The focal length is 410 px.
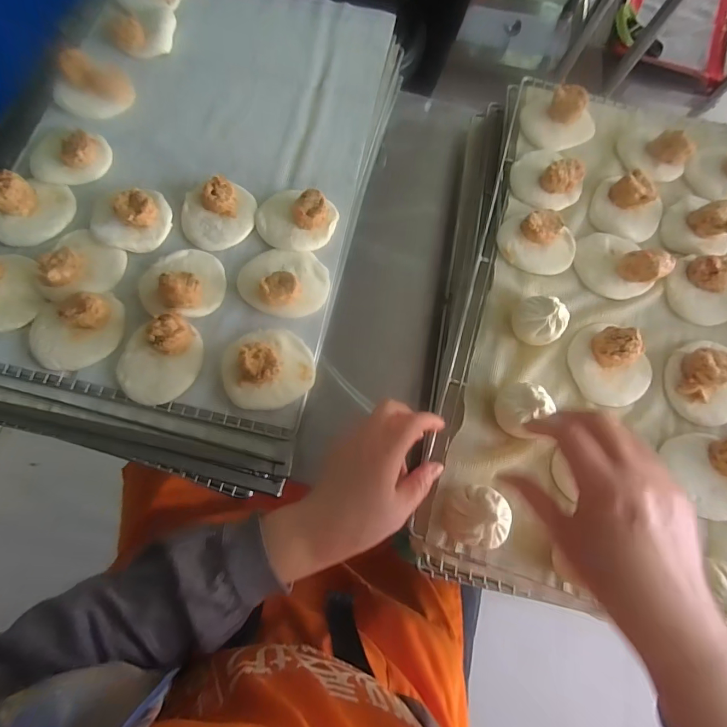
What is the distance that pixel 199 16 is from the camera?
1.640ft

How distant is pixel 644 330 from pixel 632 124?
0.945ft

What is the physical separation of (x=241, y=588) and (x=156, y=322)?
0.24 meters

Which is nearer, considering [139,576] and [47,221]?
[139,576]

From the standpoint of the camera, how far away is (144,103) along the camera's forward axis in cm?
46.9

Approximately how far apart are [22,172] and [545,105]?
24.65 inches

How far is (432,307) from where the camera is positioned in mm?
579

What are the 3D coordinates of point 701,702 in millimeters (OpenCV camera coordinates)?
(176, 176, 250)

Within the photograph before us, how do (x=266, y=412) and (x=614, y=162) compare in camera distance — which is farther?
(x=614, y=162)

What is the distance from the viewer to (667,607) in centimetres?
26.1

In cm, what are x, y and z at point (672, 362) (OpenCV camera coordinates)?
(31.9, -0.5, 46.3)

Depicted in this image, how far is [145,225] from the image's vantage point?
41.7 cm

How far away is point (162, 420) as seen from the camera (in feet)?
1.29

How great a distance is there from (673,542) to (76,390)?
0.49 meters

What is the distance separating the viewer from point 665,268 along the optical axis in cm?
45.2

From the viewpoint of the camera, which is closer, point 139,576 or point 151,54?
point 139,576

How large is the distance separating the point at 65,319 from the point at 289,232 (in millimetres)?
240

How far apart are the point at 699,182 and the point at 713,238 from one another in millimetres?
93

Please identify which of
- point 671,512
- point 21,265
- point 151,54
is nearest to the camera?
point 671,512

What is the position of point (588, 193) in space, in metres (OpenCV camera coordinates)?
(0.267, -0.207, 0.507)

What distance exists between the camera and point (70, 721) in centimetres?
21.1

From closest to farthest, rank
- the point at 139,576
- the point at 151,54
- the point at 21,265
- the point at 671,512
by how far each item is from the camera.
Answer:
1. the point at 671,512
2. the point at 139,576
3. the point at 21,265
4. the point at 151,54

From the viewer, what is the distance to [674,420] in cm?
45.2
